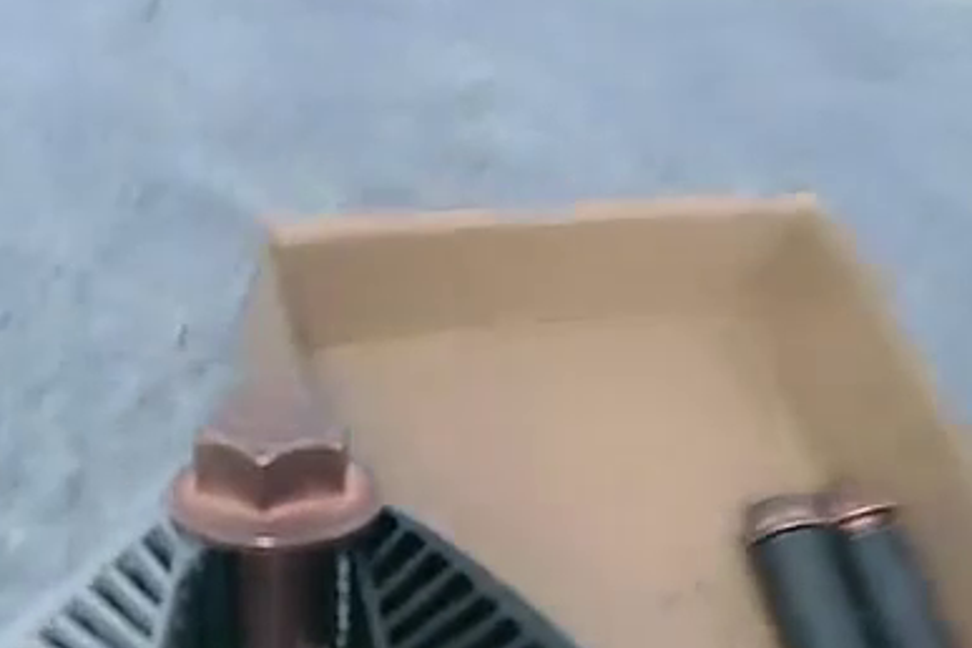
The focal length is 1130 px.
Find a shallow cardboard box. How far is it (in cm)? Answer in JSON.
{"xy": [578, 385], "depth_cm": 28.8}
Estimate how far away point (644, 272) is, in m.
0.292
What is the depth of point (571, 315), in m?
0.298
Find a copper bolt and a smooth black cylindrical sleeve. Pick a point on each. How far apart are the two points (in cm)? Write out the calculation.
Copper bolt: at (270, 491), depth ≈ 10.6 cm
Smooth black cylindrical sleeve: at (794, 561), depth ≈ 25.6 cm
Gap across the image ≈ 10.9 cm
Depth gap = 25.6 - 10.6 = 15.0 cm
Total distance = √(gap across the image² + depth gap²) = √(10.9² + 15.0²) = 18.5 cm
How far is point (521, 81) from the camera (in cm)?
35.6
